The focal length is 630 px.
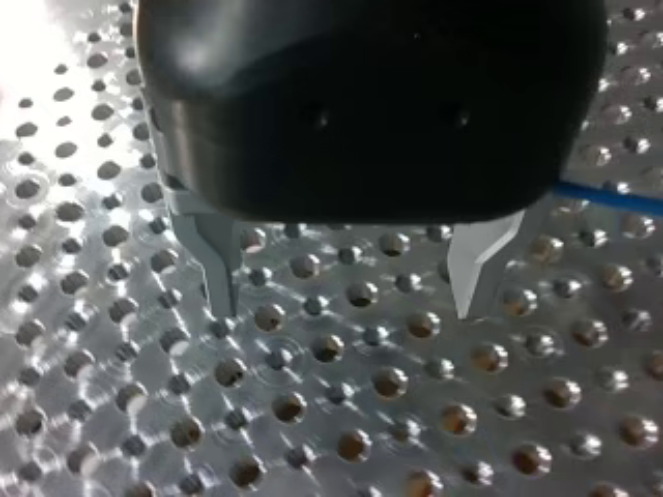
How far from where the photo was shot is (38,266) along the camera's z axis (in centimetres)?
19.9

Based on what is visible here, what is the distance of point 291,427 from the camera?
0.554 feet

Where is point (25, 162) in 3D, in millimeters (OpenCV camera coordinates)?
(-109, -31, 222)

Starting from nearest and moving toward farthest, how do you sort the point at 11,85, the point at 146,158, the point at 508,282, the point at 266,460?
the point at 266,460
the point at 508,282
the point at 146,158
the point at 11,85

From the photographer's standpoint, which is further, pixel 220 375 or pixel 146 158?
pixel 146 158

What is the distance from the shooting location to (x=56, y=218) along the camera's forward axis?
0.21m

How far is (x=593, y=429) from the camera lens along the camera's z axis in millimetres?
165

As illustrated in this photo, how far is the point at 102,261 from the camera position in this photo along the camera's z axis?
199 millimetres

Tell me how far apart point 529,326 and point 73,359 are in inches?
5.22

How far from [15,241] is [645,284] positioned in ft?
0.64

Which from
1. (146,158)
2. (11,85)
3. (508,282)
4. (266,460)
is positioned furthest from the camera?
(11,85)

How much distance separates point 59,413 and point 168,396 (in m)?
0.03

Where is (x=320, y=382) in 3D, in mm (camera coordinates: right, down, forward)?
(-3, 37, 175)

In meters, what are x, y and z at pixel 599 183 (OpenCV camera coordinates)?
(0.085, -0.021, 0.205)

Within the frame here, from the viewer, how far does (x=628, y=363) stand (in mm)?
174

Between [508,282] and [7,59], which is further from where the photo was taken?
[7,59]

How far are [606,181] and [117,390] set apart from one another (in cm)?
16.3

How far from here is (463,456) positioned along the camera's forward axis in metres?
0.16

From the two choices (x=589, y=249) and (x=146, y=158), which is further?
(x=146, y=158)

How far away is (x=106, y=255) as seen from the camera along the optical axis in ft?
0.66

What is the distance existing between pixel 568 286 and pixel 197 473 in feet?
0.38

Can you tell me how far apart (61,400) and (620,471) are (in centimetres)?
15.1

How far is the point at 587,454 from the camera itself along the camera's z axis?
6.39 inches
